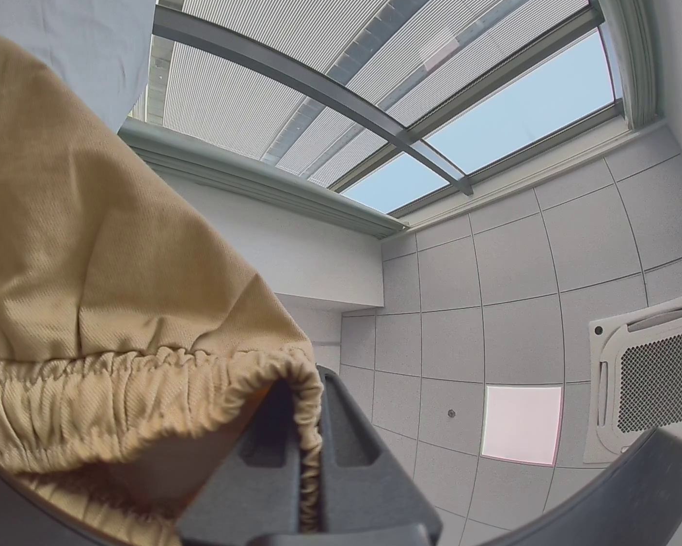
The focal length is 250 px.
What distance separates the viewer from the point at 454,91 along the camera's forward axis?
123.3 cm

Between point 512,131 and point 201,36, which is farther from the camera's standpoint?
point 512,131

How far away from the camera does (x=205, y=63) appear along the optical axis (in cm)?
85.7

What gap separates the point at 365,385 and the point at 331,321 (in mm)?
900

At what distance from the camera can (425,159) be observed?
66.58 inches

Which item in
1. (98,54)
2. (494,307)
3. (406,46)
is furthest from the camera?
(494,307)

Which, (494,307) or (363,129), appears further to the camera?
(494,307)

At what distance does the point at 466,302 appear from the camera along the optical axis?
2106 mm

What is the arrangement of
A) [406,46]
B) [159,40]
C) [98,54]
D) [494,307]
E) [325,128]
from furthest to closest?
[494,307], [325,128], [406,46], [159,40], [98,54]

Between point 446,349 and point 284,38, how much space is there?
2.556 metres

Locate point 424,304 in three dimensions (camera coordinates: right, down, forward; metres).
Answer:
(0.818, 0.318, 2.453)

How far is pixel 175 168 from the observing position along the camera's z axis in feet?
4.714

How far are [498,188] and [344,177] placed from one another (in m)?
1.349

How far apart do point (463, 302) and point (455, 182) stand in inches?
40.30

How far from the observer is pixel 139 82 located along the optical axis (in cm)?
72.6

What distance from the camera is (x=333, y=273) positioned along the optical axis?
8.060 ft

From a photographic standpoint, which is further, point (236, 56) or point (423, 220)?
point (423, 220)

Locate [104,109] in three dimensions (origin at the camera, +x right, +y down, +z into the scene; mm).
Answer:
(-857, -581, 542)

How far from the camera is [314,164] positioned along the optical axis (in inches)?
70.29

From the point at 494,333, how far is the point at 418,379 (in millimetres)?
871

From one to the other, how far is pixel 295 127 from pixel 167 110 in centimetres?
82.5

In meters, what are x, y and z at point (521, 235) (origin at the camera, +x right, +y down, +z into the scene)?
(1.419, -0.245, 1.755)

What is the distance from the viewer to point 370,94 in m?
1.281
